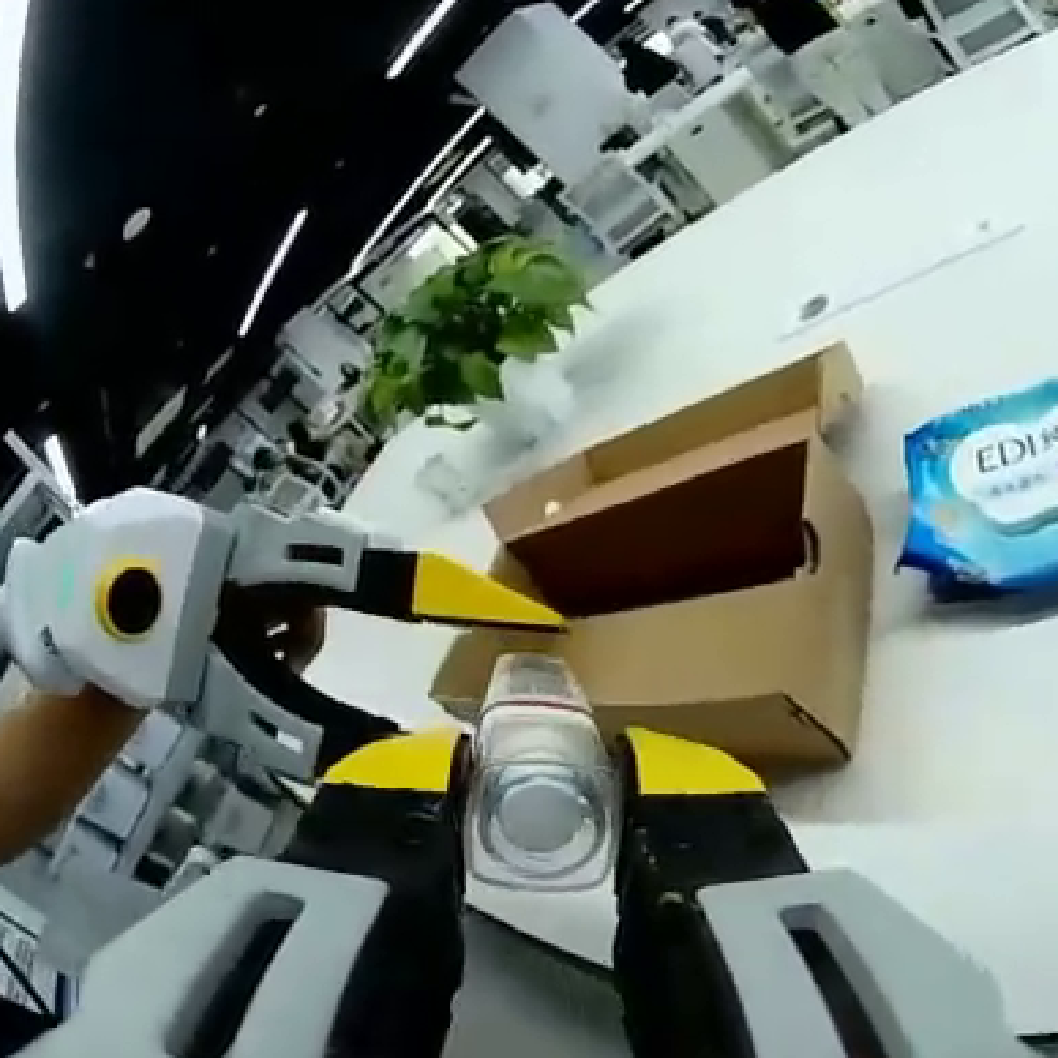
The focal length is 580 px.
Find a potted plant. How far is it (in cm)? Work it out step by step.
Location: (489, 314)
Edge pixels: (416, 289), (512, 386)
Apparent size = sqrt((512 - 416)^2 + (386 - 289)^2) = 136 px
True size: about 19.7 cm
Depth = focal length * true size / apparent size = 580 * 19.7 / 136 = 84.0 cm
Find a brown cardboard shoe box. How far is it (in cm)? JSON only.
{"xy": [699, 546], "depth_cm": 38.9}
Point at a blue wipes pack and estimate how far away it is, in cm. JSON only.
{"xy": [1034, 456], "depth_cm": 21.7}
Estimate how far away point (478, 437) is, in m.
1.16
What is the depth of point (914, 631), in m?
0.26
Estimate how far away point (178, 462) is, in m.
5.57
